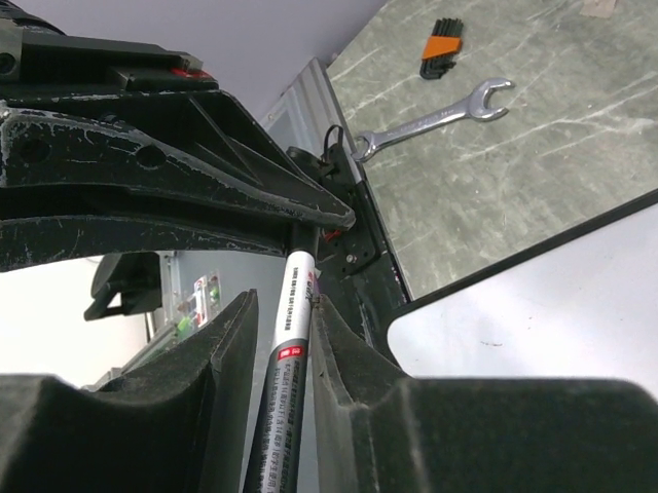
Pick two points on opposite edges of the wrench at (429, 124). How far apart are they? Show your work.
True span ≈ 19.3 cm
Edges: (353, 157), (488, 100)
Span in pixels = √((488 − 353)² + (157 − 100)²) = 147 px
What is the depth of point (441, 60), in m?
0.55
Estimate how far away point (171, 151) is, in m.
0.14
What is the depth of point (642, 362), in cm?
21.9
